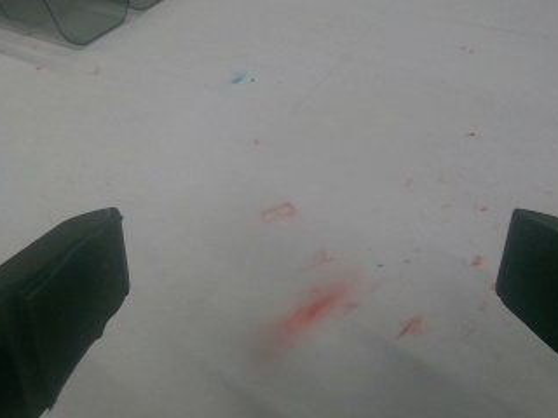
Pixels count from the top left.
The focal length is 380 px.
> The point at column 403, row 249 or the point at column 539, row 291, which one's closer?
point at column 539, row 291
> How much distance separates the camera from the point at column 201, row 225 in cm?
15.3
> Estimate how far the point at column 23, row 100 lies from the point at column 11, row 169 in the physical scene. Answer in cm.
6.5
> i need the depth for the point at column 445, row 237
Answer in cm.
14.1
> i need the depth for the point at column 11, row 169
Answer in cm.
18.4
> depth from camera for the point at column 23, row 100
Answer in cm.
22.4
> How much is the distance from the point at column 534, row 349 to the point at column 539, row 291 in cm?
4.7
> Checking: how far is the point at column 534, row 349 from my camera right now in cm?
11.3
